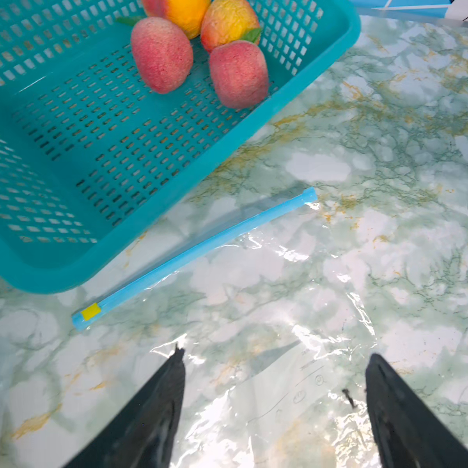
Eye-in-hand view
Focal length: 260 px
<question>Tell me the sideways distance I'd have to cover to line up with the teal basket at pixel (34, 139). Report lengths in cm.</question>
<answer>left: 25 centimetres</answer>
<question>Depth to the teal basket, please. Report lengths in cm.</question>
<answer>28 centimetres</answer>
<question>Homework: in the wrist camera image, how far above or below the gripper axis is the teal basket? Report lengths in cm.</question>
<answer>up: 3 centimetres</answer>
